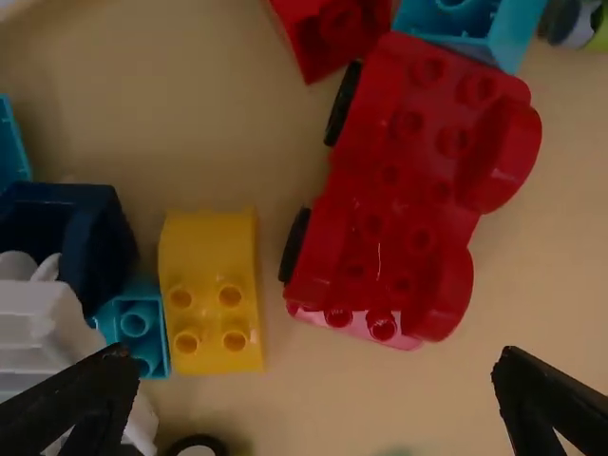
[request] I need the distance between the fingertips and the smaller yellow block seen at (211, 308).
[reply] From the fingertips, the distance to the smaller yellow block seen at (211, 308) comes to 4.6 centimeters.
